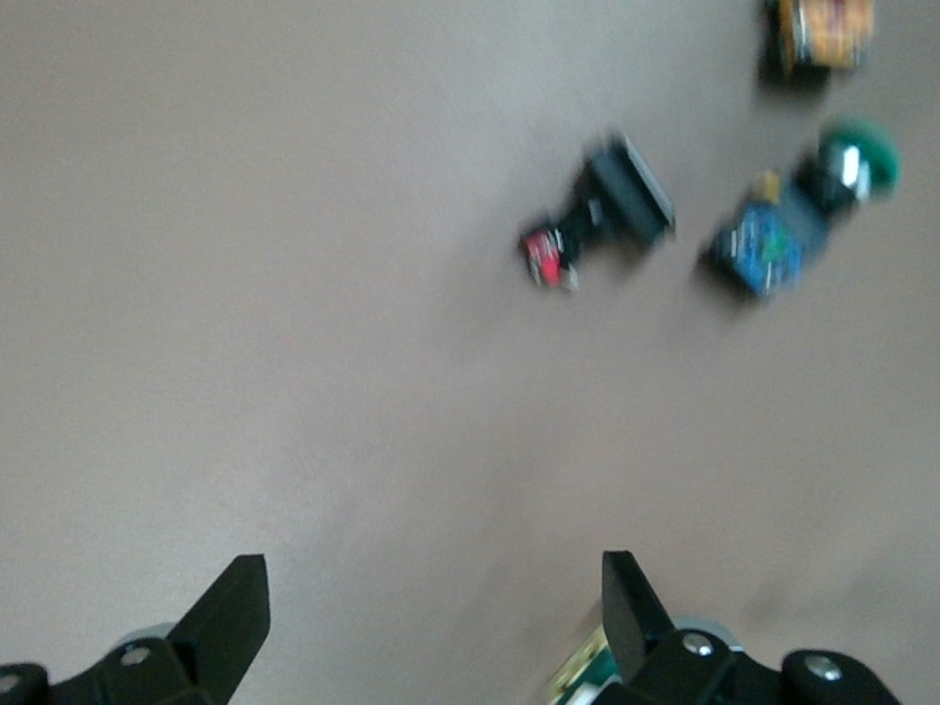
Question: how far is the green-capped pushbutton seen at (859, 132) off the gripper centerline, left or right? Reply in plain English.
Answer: My estimate is 176 millimeters to the right.

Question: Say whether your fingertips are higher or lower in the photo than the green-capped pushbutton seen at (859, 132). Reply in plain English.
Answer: In the photo, the fingertips appear lower than the green-capped pushbutton seen at (859, 132).

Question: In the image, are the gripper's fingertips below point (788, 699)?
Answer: No.

